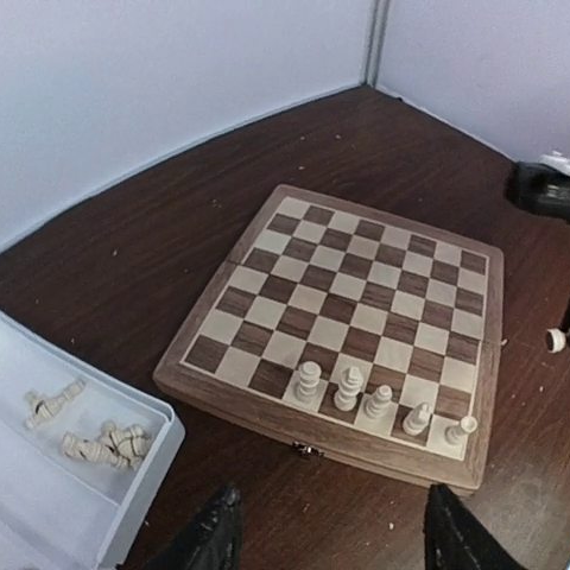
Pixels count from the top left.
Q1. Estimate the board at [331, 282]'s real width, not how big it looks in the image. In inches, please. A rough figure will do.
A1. 11 in

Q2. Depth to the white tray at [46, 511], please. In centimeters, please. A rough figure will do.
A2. 25 cm

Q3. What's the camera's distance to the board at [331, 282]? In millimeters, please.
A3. 393 mm

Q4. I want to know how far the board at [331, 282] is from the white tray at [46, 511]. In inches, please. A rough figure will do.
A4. 14 in

